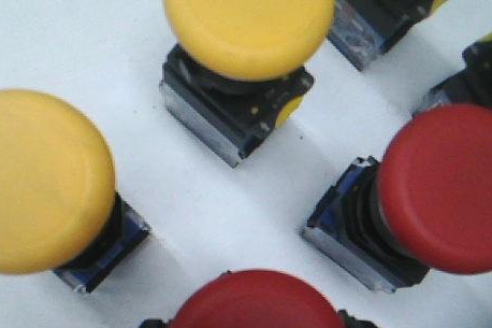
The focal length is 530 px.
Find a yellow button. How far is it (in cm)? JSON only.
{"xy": [14, 180], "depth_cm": 10.4}
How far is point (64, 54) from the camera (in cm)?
18.5
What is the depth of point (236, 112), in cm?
15.0
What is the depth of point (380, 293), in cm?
18.7
